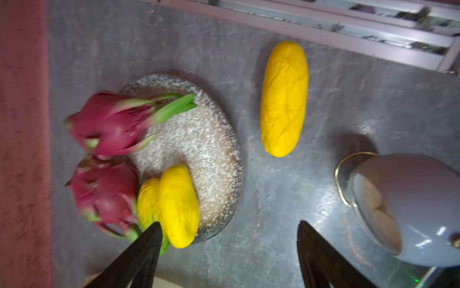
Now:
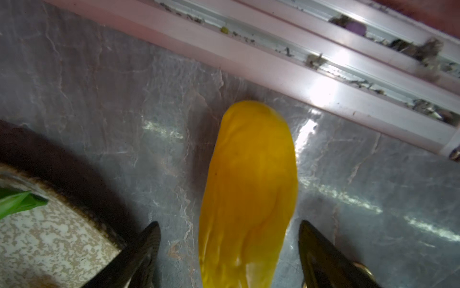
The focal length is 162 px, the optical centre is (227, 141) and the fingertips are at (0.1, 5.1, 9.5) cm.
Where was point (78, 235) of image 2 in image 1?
[205, 127]
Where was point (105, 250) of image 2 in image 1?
[216, 136]
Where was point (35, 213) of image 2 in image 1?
[188, 115]
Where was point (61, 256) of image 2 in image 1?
[193, 141]
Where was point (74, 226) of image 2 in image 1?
[204, 121]
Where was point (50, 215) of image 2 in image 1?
[194, 115]
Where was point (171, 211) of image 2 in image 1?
[252, 115]
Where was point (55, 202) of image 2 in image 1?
[200, 105]
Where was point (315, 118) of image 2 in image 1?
[334, 53]
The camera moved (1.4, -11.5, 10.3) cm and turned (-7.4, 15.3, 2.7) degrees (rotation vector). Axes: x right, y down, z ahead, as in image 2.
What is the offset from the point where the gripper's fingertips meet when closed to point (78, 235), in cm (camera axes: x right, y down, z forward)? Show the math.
Match in image 1: (205, 127)
Lens distortion: small
Without the rotation = (205, 127) rotated by (7.4, -15.3, -2.7) degrees = (156, 106)
Disparity in y = 106 - 235 = -129 px
Pixels from centre = 106 - 141 = -35 px
Depth = (focal length * move down - pixels from centre * move ahead) / disparity = (162 * (-11.5) - (-35) * 10.3) / (-129) = (-1863 - (-360.5)) / (-129) = -1502.5 / (-129) = 11.6 cm
Right of the camera ~ -10.7 cm
Down from the camera ~ 6.4 cm
From the fingertips = (right, down, depth) - fingertips = (-10.7, 6.4, 11.6) - (0.1, 5.1, 9.5) = (-10.8, 1.3, 2.1) cm
Would the fingertips close on that exact spot? no
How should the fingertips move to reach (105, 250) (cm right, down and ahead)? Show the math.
Match in image 1: (216, 136)
Lens distortion: small
Without the rotation = (216, 136) rotated by (7.4, -15.3, -2.7) degrees = (169, 115)
Disparity in y = 115 - 250 = -135 px
Pixels from centre = 115 - 141 = -26 px
Depth = (focal length * move down - pixels from centre * move ahead) / disparity = (162 * (-11.5) - (-26) * 10.3) / (-135) = (-1863 - (-267.8)) / (-135) = -1595.2 / (-135) = 11.8 cm
Right of the camera ~ -8.9 cm
Down from the camera ~ 7.5 cm
From the fingertips = (right, down, depth) - fingertips = (-8.9, 7.5, 11.8) - (0.1, 5.1, 9.5) = (-9.0, 2.4, 2.3) cm
Would the fingertips close on that exact spot? no
